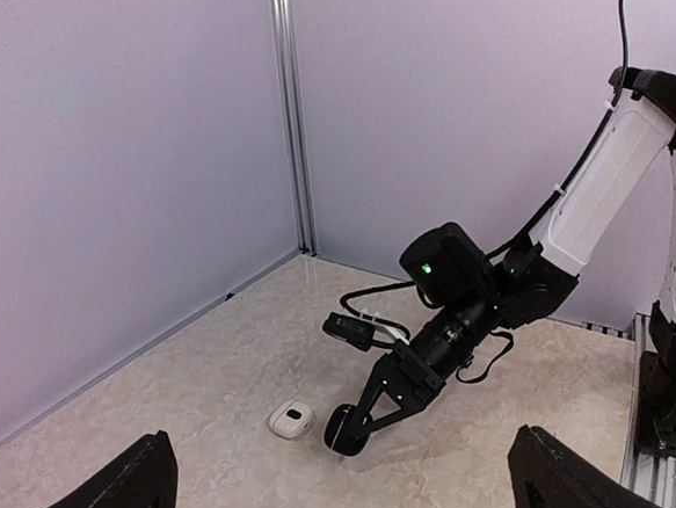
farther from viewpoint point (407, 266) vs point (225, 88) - Point (225, 88).
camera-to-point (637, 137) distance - 28.9 cm.
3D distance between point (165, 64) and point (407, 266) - 51.7 cm.
